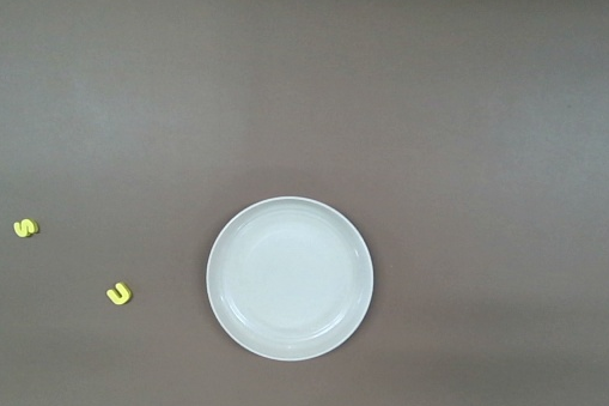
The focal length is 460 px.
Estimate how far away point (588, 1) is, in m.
0.52
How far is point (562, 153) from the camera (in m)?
0.55
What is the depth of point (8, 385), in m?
0.60
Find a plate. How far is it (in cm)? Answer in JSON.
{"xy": [290, 271], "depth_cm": 57.0}
